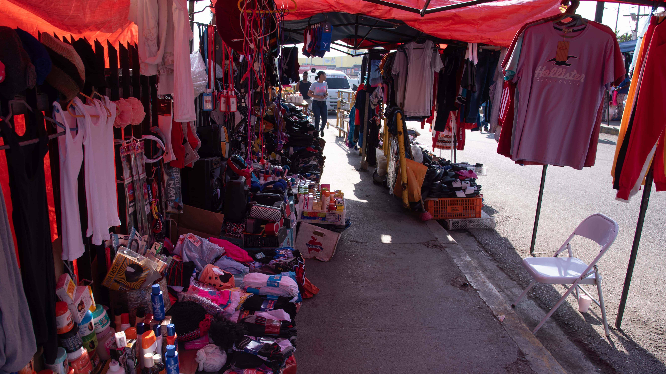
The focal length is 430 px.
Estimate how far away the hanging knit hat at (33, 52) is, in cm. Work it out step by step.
Edge pixels: (17, 27), (40, 85)
True size: about 29.1 cm
Size in the image = sqrt((40 - 17)^2 + (85 - 27)^2) = 62 px
Depth = focal length * true size / size in the image = 430 * 29.1 / 62 = 201.8 cm
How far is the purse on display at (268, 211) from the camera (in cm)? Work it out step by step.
Edge pixels: (250, 210), (282, 215)
True size: about 34.8 cm
Size in the image = sqrt((282 - 250)^2 + (215 - 210)^2) = 32 px
Depth = focal length * true size / size in the image = 430 * 34.8 / 32 = 467.6 cm
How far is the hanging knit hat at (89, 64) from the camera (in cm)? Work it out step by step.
Edge pixels: (83, 38), (96, 87)
True size: about 30.5 cm
Size in the image = sqrt((96 - 83)^2 + (87 - 38)^2) = 51 px
Depth = focal length * true size / size in the image = 430 * 30.5 / 51 = 257.2 cm
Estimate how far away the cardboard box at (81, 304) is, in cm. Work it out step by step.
Edge pixels: (90, 286), (74, 321)
True size: about 22.0 cm
Size in the image = sqrt((90 - 74)^2 + (321 - 286)^2) = 38 px
Depth = focal length * true size / size in the image = 430 * 22.0 / 38 = 248.9 cm
